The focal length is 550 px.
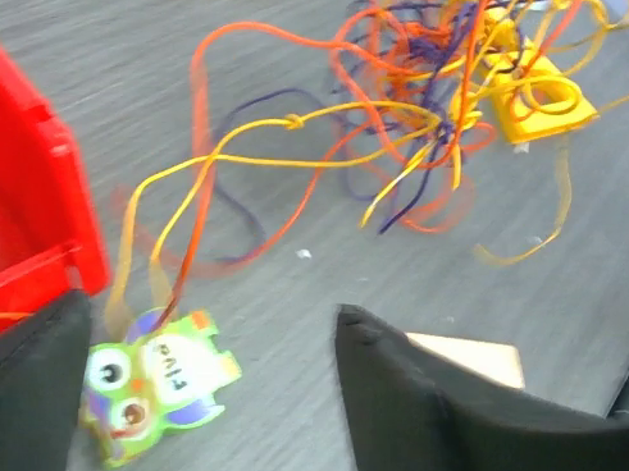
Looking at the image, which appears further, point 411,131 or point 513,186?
point 513,186

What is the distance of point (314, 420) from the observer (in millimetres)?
272

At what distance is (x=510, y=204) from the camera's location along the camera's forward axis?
0.42m

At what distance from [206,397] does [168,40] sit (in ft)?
0.73

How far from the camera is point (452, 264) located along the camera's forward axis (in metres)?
0.36

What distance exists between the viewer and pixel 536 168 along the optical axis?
451 mm

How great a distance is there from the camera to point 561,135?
1.604 feet

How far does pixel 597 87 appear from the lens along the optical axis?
55.2 cm

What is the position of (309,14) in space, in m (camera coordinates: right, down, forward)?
(-0.005, -0.161, 0.411)

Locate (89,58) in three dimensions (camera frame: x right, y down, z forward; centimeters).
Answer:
(-12.9, -10.3, 30.3)

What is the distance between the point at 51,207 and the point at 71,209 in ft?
0.06

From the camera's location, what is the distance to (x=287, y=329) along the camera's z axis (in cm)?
28.7

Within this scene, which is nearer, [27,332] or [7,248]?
[27,332]

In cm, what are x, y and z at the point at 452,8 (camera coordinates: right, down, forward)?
(11.5, -19.3, 49.8)

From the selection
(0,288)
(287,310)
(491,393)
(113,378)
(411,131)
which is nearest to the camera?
(491,393)

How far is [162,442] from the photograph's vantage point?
0.762 feet

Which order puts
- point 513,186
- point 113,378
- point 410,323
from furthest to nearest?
point 513,186
point 410,323
point 113,378

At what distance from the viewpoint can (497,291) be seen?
1.220 ft

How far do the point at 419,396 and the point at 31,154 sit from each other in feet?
0.57

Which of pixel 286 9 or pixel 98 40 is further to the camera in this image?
pixel 286 9

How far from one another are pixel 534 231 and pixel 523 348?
9.5 centimetres

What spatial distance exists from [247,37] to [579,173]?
0.932ft

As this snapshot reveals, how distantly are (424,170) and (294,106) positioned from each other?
9.8cm
